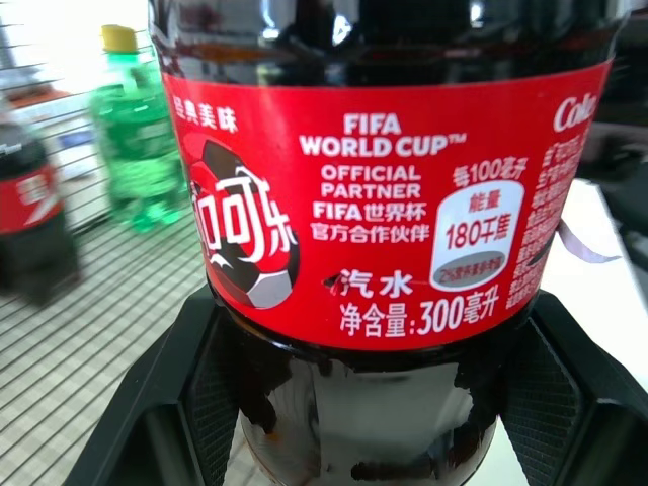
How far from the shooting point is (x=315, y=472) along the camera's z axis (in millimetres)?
75

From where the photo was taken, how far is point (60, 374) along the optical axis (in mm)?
247

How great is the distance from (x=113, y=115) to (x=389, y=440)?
1.024 feet

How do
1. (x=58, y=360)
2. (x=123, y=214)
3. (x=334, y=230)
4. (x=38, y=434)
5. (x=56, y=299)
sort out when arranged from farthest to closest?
(x=123, y=214) > (x=56, y=299) > (x=58, y=360) > (x=38, y=434) > (x=334, y=230)

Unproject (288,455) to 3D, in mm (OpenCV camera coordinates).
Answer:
(-7, 39, 75)

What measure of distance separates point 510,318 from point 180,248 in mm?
330

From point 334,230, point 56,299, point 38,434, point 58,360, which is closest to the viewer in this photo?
point 334,230

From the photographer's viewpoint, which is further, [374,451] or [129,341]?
[129,341]

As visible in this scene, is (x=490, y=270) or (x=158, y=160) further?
(x=158, y=160)

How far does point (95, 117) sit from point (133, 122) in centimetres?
2.7

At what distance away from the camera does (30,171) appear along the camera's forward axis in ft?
0.80

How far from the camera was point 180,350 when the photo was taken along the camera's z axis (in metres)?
0.06

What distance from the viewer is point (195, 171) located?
0.06 m

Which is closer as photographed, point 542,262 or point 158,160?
point 542,262

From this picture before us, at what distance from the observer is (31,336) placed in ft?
0.88

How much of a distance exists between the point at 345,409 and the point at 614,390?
0.04m

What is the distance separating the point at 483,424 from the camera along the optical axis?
0.07m

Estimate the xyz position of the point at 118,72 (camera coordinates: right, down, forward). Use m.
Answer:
(-0.149, -0.127, 0.291)

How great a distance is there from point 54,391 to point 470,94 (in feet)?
0.92

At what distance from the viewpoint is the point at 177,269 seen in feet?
1.09

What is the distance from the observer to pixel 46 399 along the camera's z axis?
23.3cm

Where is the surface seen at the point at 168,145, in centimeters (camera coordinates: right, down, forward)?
(-12.6, -8.2, 32.7)

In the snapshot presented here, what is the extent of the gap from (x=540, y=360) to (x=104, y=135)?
330 mm
